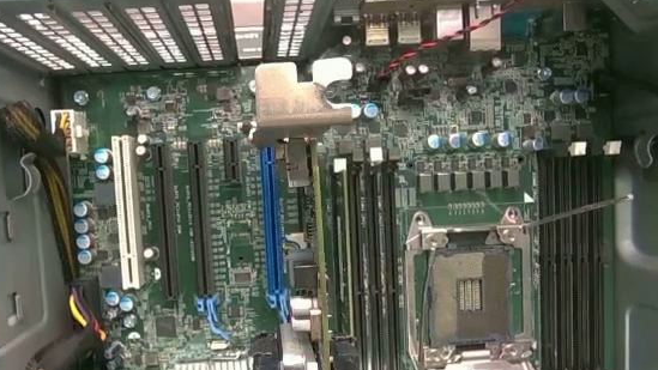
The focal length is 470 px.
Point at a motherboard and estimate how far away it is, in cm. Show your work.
Pixel: (440, 175)
Endpoints: (76, 227), (608, 231)
Size in the image = sqrt((608 - 76)^2 + (231 - 227)^2) = 532 px
Real size: about 31.3 cm
Depth = focal length * real size / size in the image = 470 * 31.3 / 532 = 27.7 cm
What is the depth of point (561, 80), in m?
0.277
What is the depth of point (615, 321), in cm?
28.5
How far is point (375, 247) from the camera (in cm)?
27.7
